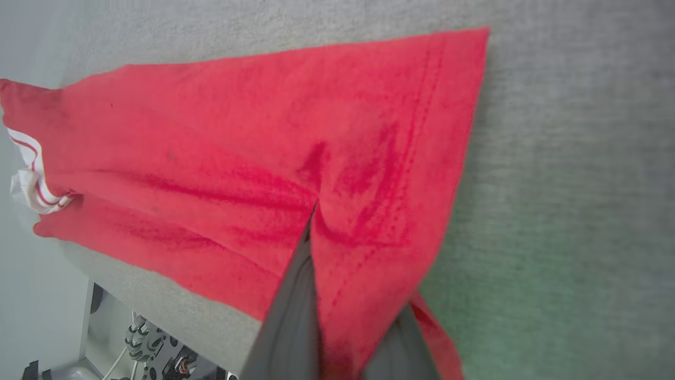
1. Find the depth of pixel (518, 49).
8.4 centimeters.
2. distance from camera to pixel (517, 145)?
8.4 centimeters.
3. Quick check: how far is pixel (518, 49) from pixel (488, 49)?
0.9 centimeters.
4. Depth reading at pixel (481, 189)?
8.8 centimeters.
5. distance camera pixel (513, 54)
8.5 centimeters.
